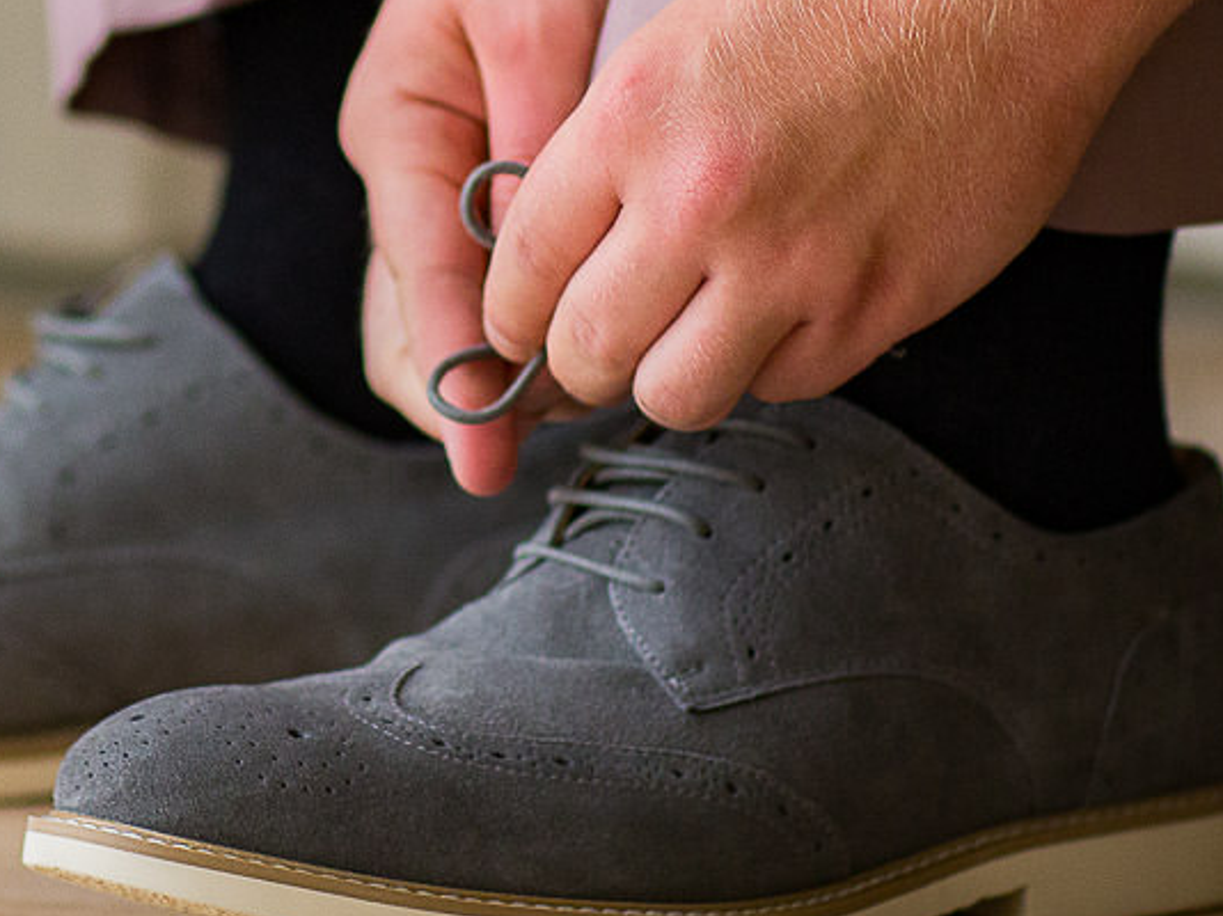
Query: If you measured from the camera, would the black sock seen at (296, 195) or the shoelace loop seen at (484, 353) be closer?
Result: the shoelace loop
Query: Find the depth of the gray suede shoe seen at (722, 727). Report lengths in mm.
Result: 967 mm
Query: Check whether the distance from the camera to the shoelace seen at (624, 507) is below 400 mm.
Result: nope
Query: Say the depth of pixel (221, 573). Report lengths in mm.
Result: 1136 mm
